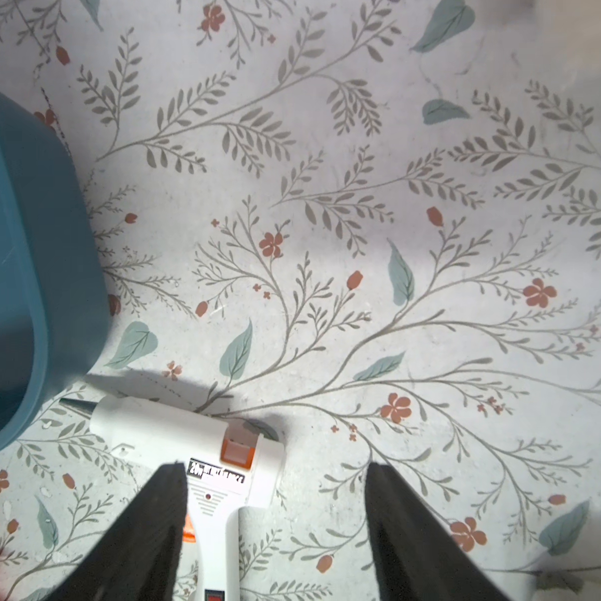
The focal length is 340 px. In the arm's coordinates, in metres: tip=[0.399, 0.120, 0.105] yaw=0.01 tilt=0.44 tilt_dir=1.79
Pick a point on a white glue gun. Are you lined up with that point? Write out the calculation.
White glue gun: pixel (233, 462)
Going straight down, the gripper lands at: (292, 385)
Error right in the picture ≈ -0.029 m
Error up in the picture ≈ -0.032 m
Picture right, in the arm's axes = (cos(yaw), sin(yaw)) = (cos(0.01), sin(0.01)) = (1.000, 0.010)
Picture up, in the arm's axes = (-sin(yaw), cos(yaw)) = (-0.010, 1.000)
Move = error right * picture right + error up * picture up = -0.029 * (1.000, 0.010) + (-0.032) * (-0.010, 1.000) = (-0.029, -0.032) m
Target = tip + move = (0.399, 0.120) + (-0.029, -0.032) = (0.370, 0.088) m
Distance to move = sqrt((-0.029)^2 + (-0.032)^2) = 0.043 m
Lined up (within 0.02 m)? 0.043 >= 0.02, so no
